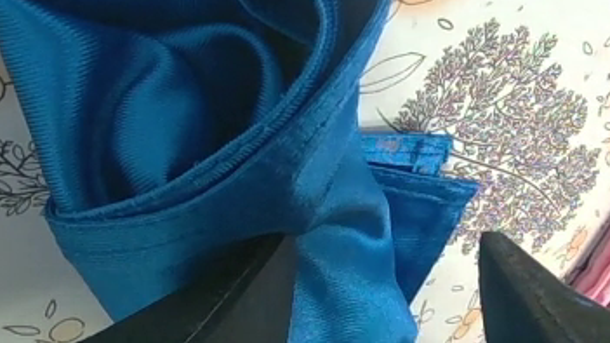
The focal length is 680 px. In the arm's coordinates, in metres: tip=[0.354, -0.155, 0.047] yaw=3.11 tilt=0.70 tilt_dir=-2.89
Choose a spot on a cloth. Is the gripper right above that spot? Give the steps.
Cloth: pixel (188, 11)
Spot straight below the gripper: (345, 208)
Offset right in the image ≈ -0.024 m
Offset up in the image ≈ 0.054 m
Image right, in the arm's axes = (cos(yaw), sin(yaw)) = (cos(3.11), sin(3.11)) = (-1.000, 0.032)
Image up, in the arm's axes = (-sin(yaw), cos(yaw)) = (-0.032, -1.000)
Move = offset right * image right + offset up * image up = -0.024 * (-1.000, 0.032) + 0.054 * (-0.032, -1.000) = (0.022, -0.055) m
New position = tip + move = (0.354, -0.155) + (0.022, -0.055) = (0.376, -0.210) m
Distance to move = sqrt(0.022^2 + (-0.055)^2) = 0.059 m
Lined up (within 0.02 m)? 0.059 >= 0.02, so no
